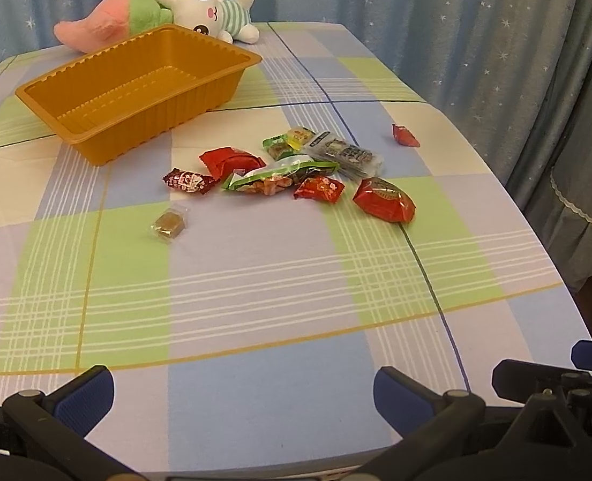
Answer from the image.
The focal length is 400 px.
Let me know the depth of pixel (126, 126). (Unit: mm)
396 mm
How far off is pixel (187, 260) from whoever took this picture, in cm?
33 cm
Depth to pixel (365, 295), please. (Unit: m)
0.32 m
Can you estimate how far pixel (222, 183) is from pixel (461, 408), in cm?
35 cm
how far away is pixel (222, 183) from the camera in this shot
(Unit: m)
0.40 m
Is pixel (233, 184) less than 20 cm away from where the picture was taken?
No
